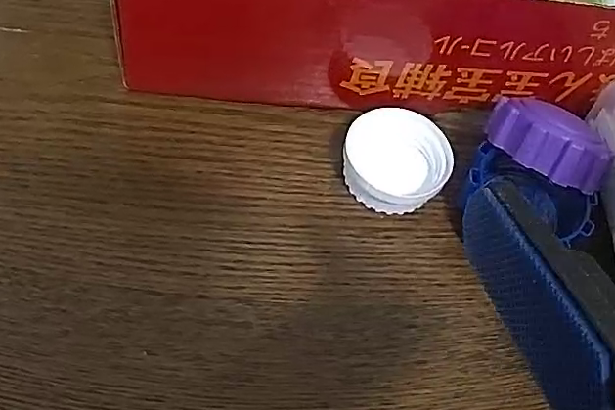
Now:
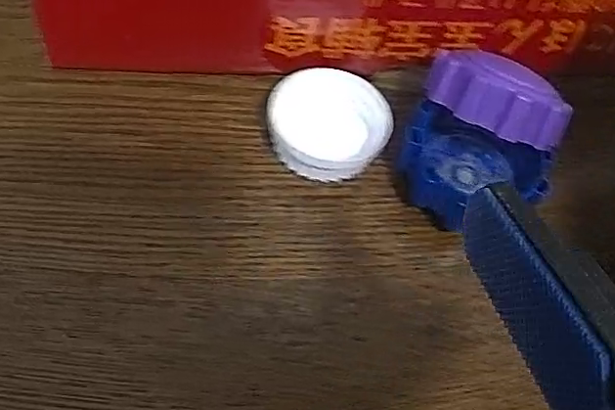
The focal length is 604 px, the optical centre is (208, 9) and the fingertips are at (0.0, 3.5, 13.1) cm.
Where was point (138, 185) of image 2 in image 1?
[215, 210]
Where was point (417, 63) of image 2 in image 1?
[477, 106]
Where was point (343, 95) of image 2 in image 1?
[409, 133]
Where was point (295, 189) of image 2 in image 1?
[362, 220]
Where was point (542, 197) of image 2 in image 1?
[585, 237]
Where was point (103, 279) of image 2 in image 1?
[180, 299]
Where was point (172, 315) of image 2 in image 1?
[248, 336]
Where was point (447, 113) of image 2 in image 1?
[505, 156]
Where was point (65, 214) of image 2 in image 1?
[142, 236]
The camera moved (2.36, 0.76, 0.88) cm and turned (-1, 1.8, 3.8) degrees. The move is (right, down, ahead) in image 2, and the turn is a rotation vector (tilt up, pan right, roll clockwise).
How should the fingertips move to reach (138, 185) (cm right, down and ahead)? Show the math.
Match in image 1: (215, 210)
Lens distortion: small
With the camera's turn undone = (215, 210) rotated by (1, -1.8, -3.8) degrees = (209, 198)
Parallax in x = 209 − 138 = 71 px
Pixels from centre = 209 − 208 = 1 px
Depth = (focal length × move right − pixels from centre × move ahead) ÷ parallax = (604 × 2.36 − 1 × 0.88) ÷ 71 = (1425.44 − 0.88) ÷ 71 = 1424.56 ÷ 71 = 20.1 cm
Right of the camera ≈ -2.4 cm
Down from the camera ≈ 6.1 cm
Offset = (right, down, depth) − fingertips = (-2.4, 6.1, 20.1) − (0.0, 3.5, 13.1) = (-2.4, 2.6, 7.0) cm
Between the fingers? no
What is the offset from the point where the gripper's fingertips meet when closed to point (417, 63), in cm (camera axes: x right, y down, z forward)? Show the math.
Match in image 1: (477, 106)
Lens distortion: too large to triangulate
Estimated depth ≈ 22.3 cm
Right of the camera ≈ 8.1 cm
Down from the camera ≈ 2.1 cm
Offset = (right, down, depth) − fingertips = (8.1, 2.1, 22.3) − (0.0, 3.5, 13.1) = (8.1, -1.4, 9.2) cm
Between the fingers? no
